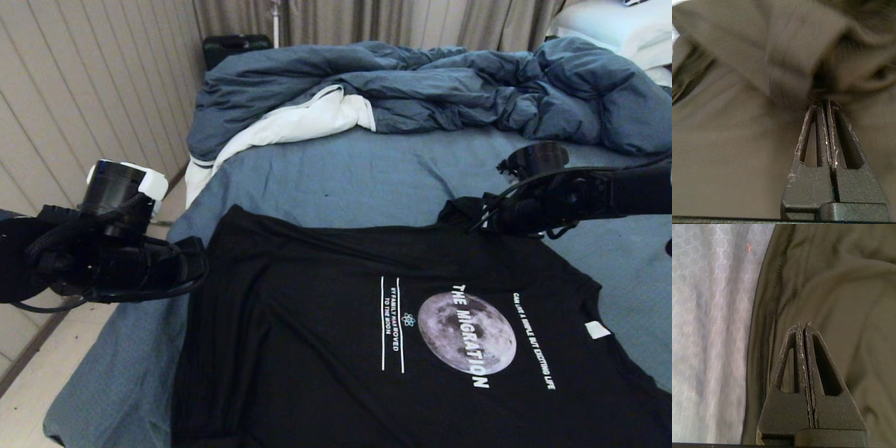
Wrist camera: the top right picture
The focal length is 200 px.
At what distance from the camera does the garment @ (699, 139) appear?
~15.9 cm
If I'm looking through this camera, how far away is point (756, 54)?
~15.0 cm
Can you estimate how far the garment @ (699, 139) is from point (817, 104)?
~9.6 cm
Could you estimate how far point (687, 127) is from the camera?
~15.9 cm
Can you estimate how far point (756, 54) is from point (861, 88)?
~7.9 cm
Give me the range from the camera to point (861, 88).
~12.7 cm
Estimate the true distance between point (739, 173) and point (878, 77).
~12.3 cm
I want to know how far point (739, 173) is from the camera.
~15.9 cm
